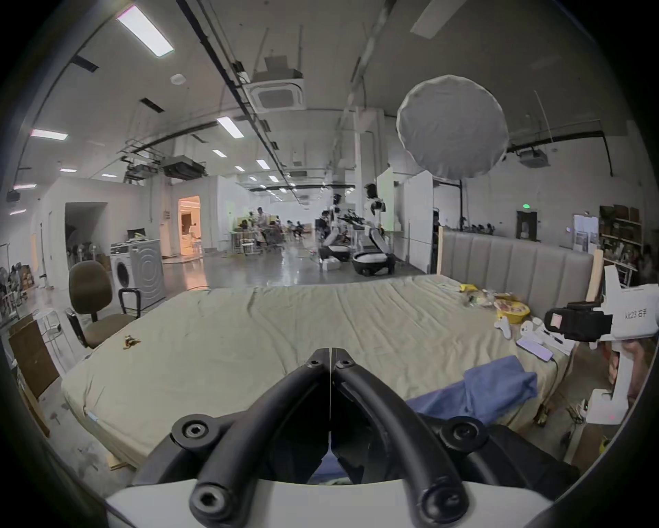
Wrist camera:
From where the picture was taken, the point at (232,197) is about 684.4 centimeters away.
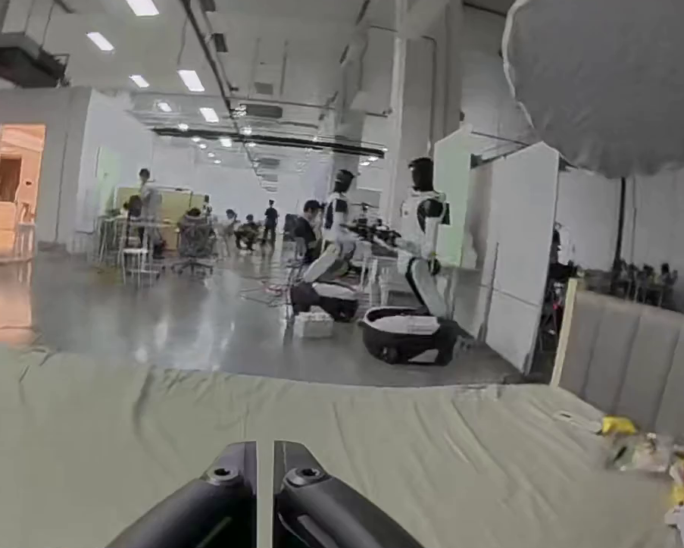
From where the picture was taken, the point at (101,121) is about 629.3 centimeters away.
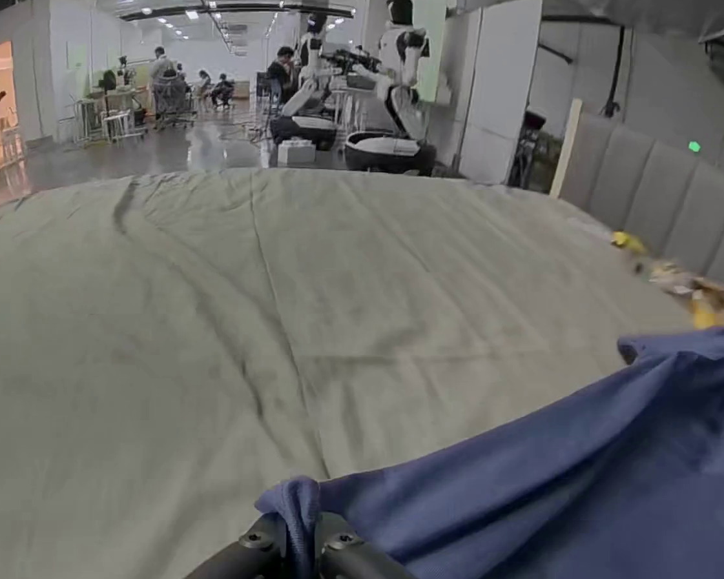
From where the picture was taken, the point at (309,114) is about 387.5 centimeters away.
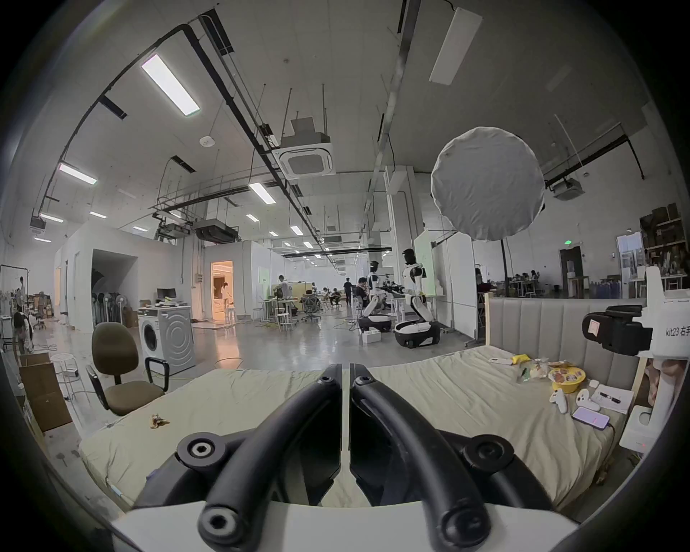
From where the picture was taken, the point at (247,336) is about 446.2 centimeters away.
